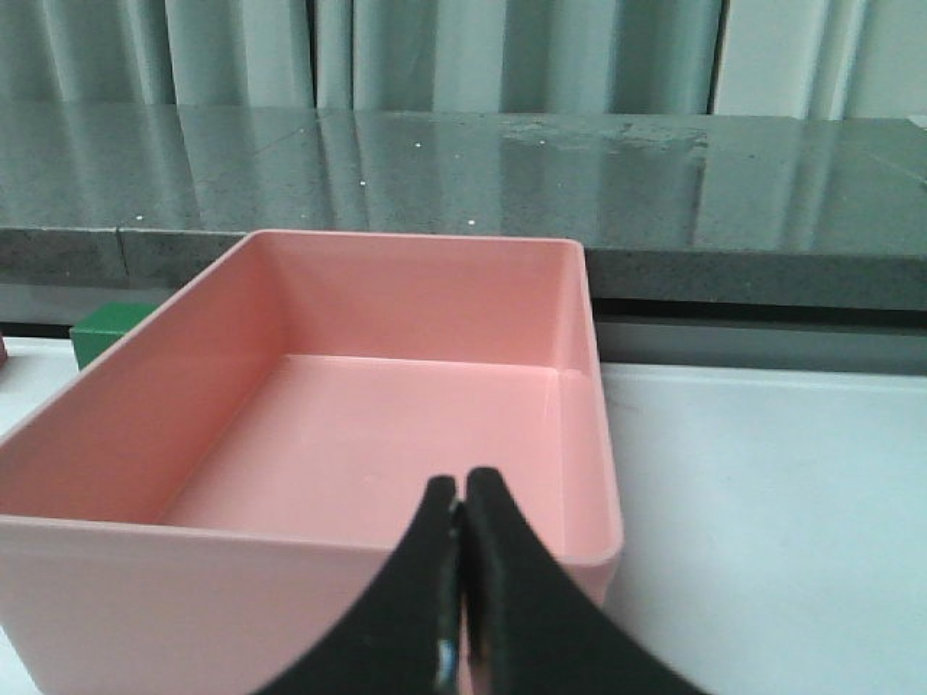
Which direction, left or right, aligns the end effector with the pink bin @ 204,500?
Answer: left
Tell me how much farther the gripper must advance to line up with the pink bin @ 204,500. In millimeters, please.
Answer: 244 millimeters
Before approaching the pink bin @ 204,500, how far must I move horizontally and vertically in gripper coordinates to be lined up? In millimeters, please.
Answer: left 147 millimeters; down 159 millimeters
